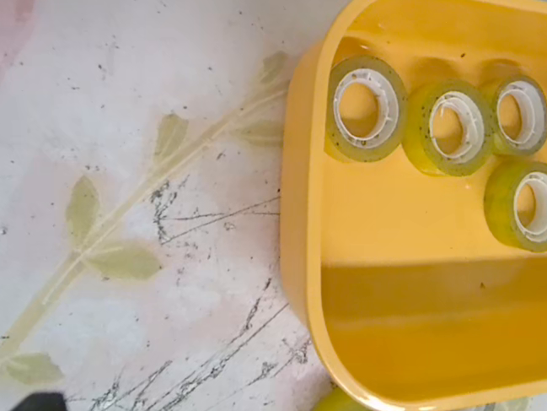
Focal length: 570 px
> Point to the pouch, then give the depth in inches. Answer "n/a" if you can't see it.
n/a
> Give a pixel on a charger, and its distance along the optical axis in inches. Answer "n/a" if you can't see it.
n/a
> Locate the tub with one point. Answer "n/a" if you can't see it.
500,5
